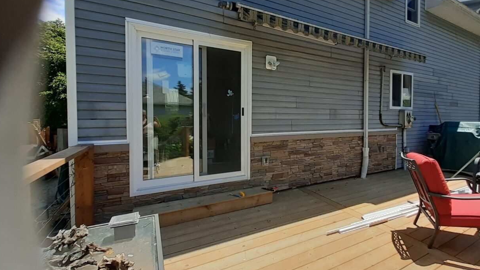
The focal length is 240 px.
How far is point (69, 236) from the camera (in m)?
1.651
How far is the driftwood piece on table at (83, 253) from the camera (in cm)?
151.3
